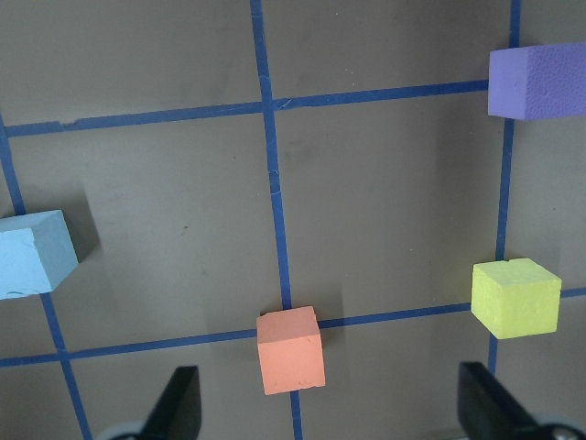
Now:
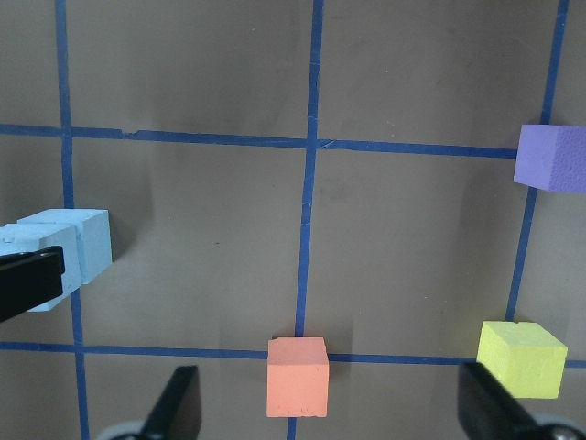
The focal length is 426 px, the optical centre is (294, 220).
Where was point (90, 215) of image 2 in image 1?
[42, 218]
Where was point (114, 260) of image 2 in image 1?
[80, 261]
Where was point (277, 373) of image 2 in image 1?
[269, 350]
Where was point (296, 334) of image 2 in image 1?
[284, 306]
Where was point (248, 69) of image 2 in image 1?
[184, 32]
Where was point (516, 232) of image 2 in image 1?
[497, 168]
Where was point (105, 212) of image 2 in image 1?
[59, 212]
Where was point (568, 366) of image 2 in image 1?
[564, 296]
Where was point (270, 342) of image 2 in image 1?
[258, 319]
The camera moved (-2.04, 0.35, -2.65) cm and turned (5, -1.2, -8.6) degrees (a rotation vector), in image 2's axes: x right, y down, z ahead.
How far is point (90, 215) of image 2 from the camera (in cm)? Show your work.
Match in image 1: (42, 218)
Lens distortion: small
Without the rotation = (42, 218) rotated by (-5, 1.2, 8.6) degrees = (54, 218)
Disparity in x = 54 - 90 = -36 px
Pixels from centre = 54 - 294 = -240 px
Depth = (focal length * move right - pixels from centre * move ahead) / disparity = (426 * (-2.04) - (-240) * (-2.65)) / (-36) = (-869.04 - 636) / (-36) = -1505.04 / (-36) = 41.8 cm
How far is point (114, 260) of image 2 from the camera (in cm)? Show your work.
Match in image 1: (80, 261)
Lens distortion: small
Without the rotation = (80, 261) rotated by (-5, 1.2, 8.6) degrees = (83, 266)
Disparity in x = 83 - 114 = -31 px
Pixels from centre = 83 - 294 = -211 px
Depth = (focal length * move right - pixels from centre * move ahead) / disparity = (426 * (-2.04) - (-211) * (-2.65)) / (-31) = (-869.04 - 559.15) / (-31) = -1428.19 / (-31) = 46.1 cm
